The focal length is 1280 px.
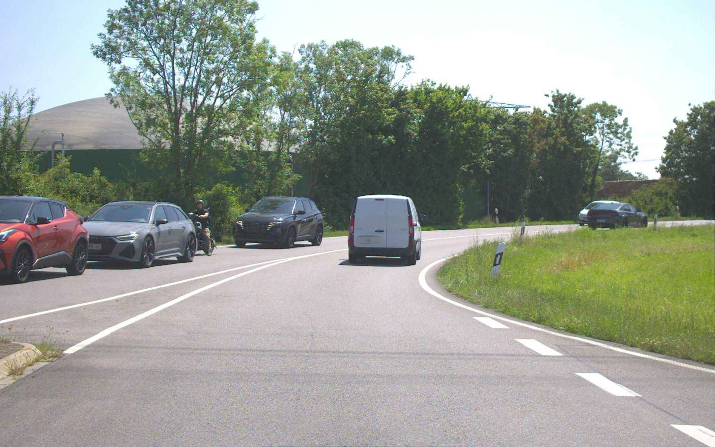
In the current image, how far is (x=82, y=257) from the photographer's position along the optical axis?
2452 cm

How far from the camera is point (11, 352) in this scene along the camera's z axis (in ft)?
39.4

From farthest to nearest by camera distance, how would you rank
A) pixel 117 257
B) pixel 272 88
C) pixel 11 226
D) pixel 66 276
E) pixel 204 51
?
pixel 272 88 > pixel 204 51 > pixel 117 257 > pixel 66 276 > pixel 11 226

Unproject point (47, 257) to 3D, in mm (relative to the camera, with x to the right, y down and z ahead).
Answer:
(-5601, 690, 23213)

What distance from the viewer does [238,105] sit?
4749 cm

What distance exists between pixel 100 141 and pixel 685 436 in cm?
6494

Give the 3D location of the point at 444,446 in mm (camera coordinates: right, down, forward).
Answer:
(588, 1483, 8374)

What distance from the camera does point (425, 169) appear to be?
64.8 meters

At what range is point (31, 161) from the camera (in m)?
35.2

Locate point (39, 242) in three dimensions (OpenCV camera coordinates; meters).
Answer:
(-5.80, 0.43, 23.43)

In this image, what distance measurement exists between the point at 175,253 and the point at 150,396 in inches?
773

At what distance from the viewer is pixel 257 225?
40005 mm

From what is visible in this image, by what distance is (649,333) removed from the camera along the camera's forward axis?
15095 millimetres

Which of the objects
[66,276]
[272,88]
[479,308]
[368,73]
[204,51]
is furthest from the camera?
[368,73]

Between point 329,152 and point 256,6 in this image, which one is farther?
point 329,152

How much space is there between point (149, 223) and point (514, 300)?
11.5m

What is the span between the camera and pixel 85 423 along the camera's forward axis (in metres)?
8.84

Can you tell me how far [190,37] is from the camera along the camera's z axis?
4653 cm

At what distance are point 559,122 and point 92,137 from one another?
28.7 m

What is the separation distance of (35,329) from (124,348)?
2.06 meters

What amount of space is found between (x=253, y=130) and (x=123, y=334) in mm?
33627

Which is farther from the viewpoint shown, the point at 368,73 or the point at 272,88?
the point at 368,73

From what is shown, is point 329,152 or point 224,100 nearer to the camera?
point 224,100
